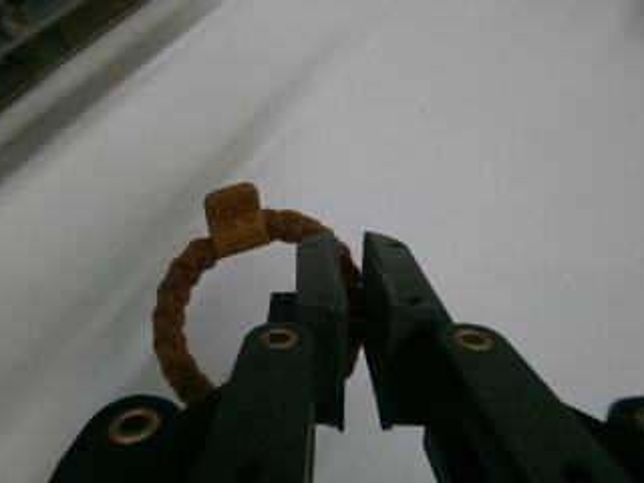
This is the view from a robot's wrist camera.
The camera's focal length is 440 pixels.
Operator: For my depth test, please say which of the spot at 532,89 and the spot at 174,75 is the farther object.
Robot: spot at 532,89
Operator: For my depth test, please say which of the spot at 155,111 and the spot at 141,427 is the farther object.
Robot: spot at 155,111
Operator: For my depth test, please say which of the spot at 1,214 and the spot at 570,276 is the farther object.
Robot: spot at 570,276
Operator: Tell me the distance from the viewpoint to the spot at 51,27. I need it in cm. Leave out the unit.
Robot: 17.8
